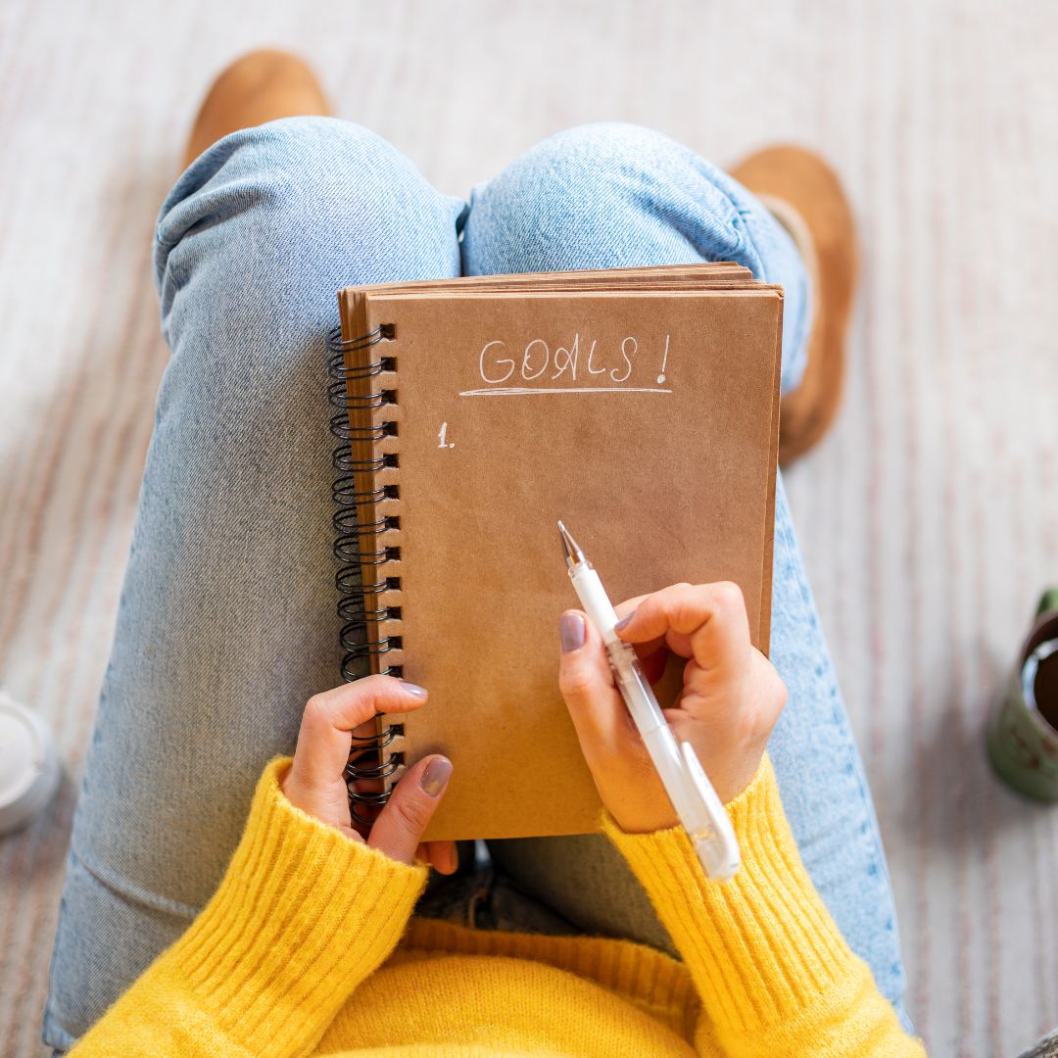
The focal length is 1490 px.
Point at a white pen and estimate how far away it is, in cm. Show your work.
Location: (657, 731)
Edge pixels: (558, 525), (730, 877)
Span in the image = sqrt((730 - 558)**2 + (877 - 525)**2) = 392 px
Real span ~ 13.9 cm
Depth = focal length * real span / span in the image = 1490 * 13.9 / 392 = 52.8 cm
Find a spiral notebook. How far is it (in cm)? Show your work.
Location: (499, 492)
Edge pixels: (367, 818), (650, 267)
Span in the image = sqrt((650 - 367)**2 + (818 - 267)**2) = 619 px
Real span ~ 24.3 cm
Depth = focal length * real span / span in the image = 1490 * 24.3 / 619 = 58.5 cm
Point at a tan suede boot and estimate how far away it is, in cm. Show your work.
Location: (827, 276)
Edge pixels: (801, 149), (820, 435)
Span in the image = sqrt((820 - 801)**2 + (435 - 149)**2) = 287 px
Real span ~ 17.7 cm
Depth = focal length * real span / span in the image = 1490 * 17.7 / 287 = 91.9 cm
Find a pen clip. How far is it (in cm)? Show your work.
Location: (715, 822)
Edge pixels: (688, 742), (727, 881)
Span in the image = sqrt((727 - 688)**2 + (881 - 742)**2) = 144 px
Real span ~ 5.0 cm
Depth = focal length * real span / span in the image = 1490 * 5.0 / 144 = 51.7 cm
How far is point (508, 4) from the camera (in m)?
1.008
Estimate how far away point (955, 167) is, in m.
0.984
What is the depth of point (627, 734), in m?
0.556
